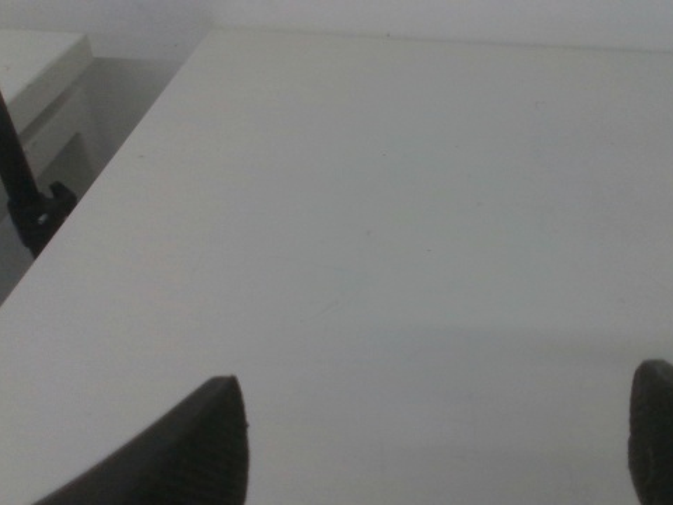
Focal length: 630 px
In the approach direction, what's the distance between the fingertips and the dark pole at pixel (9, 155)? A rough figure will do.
33cm.
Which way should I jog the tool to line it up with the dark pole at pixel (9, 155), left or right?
Left.
